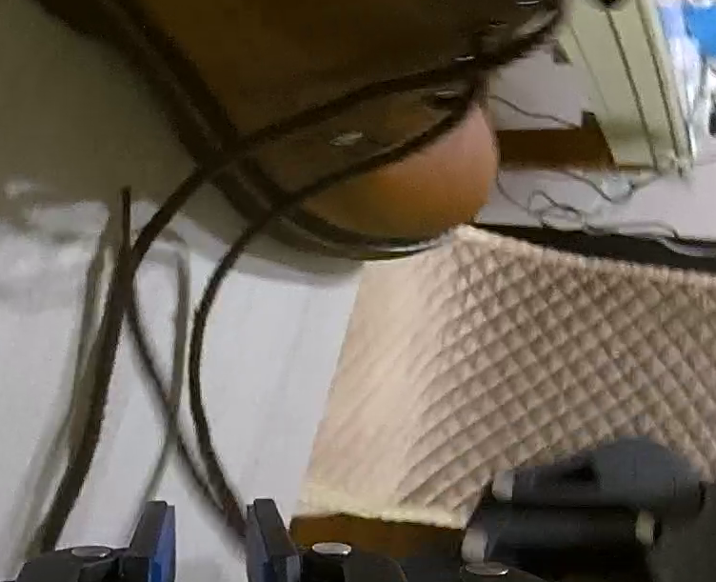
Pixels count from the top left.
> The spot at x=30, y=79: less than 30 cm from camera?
yep
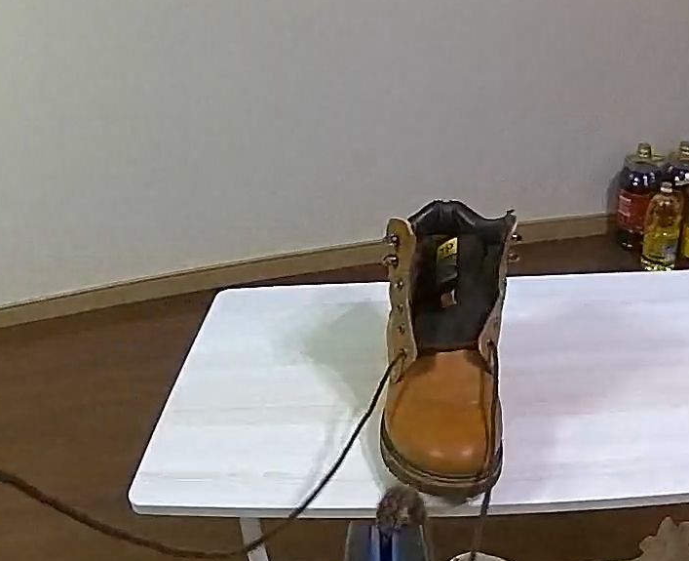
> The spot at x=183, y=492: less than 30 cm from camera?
nope
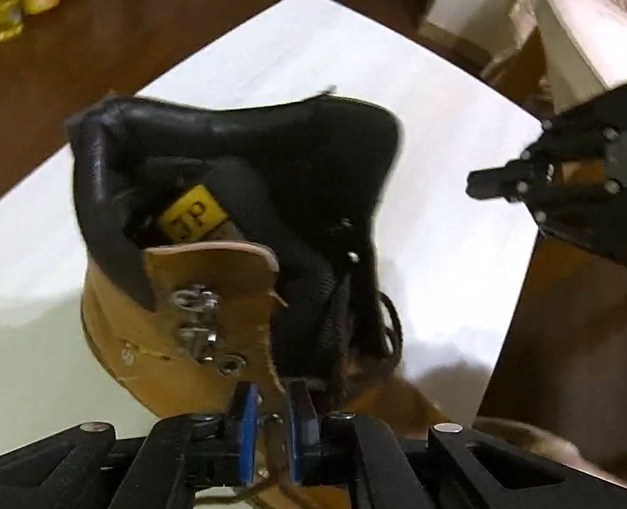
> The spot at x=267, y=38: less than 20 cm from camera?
nope
